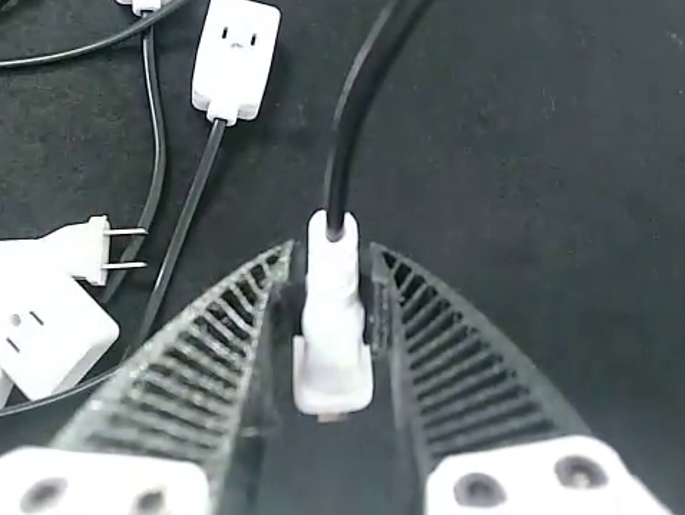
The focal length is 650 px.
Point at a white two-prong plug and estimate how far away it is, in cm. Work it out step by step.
Position in the image: (331, 362)
Endpoints: (333, 241), (333, 418)
Apparent size = 418 − 241 = 177 px
Real size ≈ 3.7 cm
Depth = focal length × real size ÷ apparent size = 650 × 3.7 ÷ 177 = 13.6 cm
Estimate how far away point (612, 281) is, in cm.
28.4
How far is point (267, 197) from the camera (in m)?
0.266
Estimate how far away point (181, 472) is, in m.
0.075
